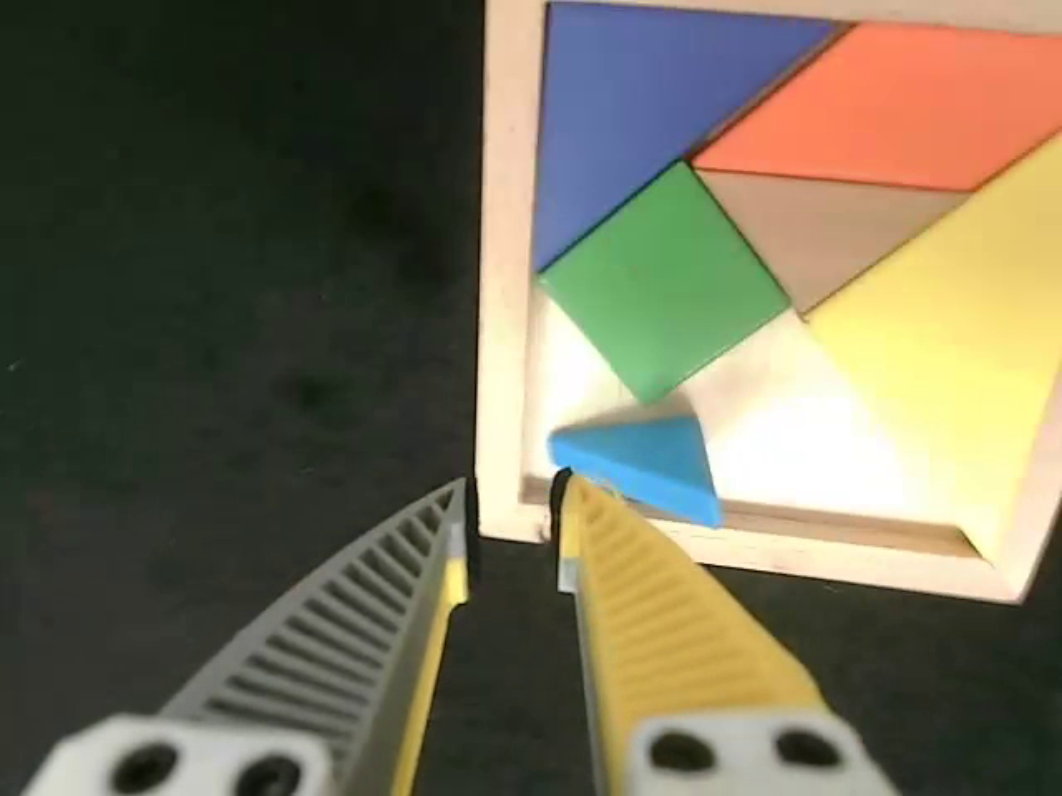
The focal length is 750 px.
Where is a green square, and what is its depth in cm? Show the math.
Position in the image: (666, 286)
Opposite edges: (593, 340), (737, 231)
Apparent span = sqrt((737 - 593)^2 + (340 - 231)^2) = 181 px
Actual span ≈ 3.5 cm
Distance = focal length * actual span / apparent span = 750 * 3.5 / 181 = 14.5 cm
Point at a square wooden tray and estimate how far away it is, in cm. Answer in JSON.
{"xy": [835, 529], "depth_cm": 17.0}
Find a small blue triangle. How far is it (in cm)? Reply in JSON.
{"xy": [654, 460], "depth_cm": 15.9}
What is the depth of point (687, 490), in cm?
15.4
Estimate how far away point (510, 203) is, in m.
0.149
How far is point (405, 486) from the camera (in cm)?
18.0
